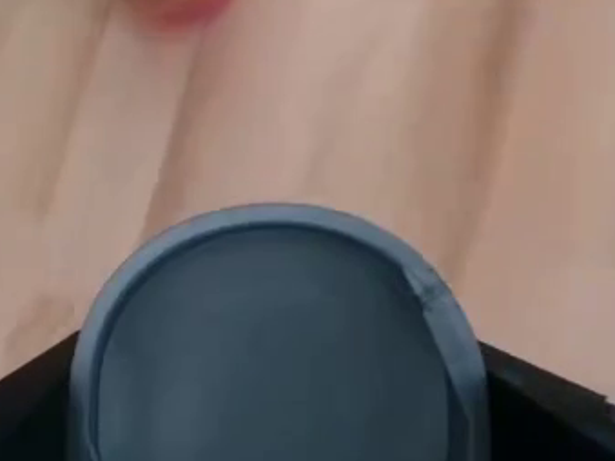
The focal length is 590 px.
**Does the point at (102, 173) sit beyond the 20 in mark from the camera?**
no

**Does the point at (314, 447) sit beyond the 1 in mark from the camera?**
yes

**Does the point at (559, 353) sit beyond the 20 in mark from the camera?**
no

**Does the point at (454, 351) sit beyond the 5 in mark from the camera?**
no

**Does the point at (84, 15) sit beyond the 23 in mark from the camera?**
no

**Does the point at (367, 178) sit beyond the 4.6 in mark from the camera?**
yes

